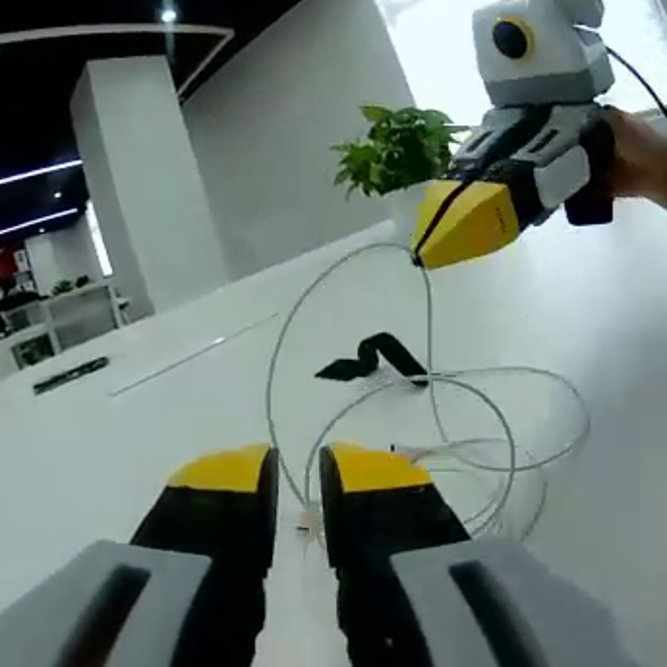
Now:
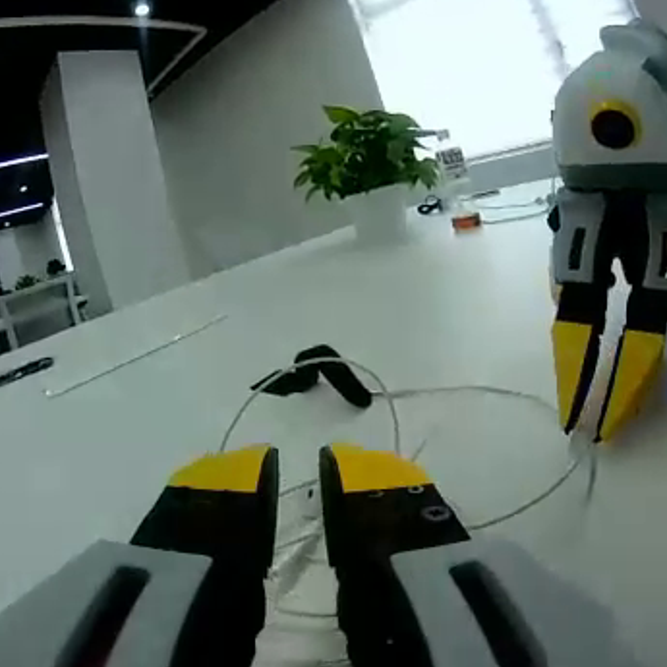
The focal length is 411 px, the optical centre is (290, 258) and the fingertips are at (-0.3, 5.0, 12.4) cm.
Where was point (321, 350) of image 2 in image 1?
[383, 338]
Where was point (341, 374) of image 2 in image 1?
[400, 358]
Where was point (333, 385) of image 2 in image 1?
[396, 368]
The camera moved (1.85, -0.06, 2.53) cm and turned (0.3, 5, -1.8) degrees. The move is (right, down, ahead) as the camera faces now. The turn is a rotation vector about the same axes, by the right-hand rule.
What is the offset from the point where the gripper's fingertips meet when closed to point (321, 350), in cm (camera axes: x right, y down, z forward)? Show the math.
In image 1: (383, 338)
Lens distortion: too large to triangulate
Estimated depth ≈ 28.9 cm
Right of the camera = (x − centre x) × depth / focal length = (321 − 290) × 28.9 / 411 = 2.2 cm
Down from the camera = (y − centre y) × depth / focal length = (350 − 258) × 28.9 / 411 = 6.5 cm
Offset = (right, down, depth) − fingertips = (2.2, 6.5, 28.9) − (-0.3, 5.0, 12.4) = (2.5, 1.5, 16.5) cm
Between the fingers? no
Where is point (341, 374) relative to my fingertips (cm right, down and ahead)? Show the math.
In image 1: (400, 358)
Lens distortion: too large to triangulate
Estimated depth ≈ 25.9 cm
Right of the camera ≈ 3.3 cm
Down from the camera ≈ 7.5 cm
Offset = (right, down, depth) − fingertips = (3.3, 7.5, 25.9) − (-0.3, 5.0, 12.4) = (3.6, 2.5, 13.5) cm
Between the fingers? no
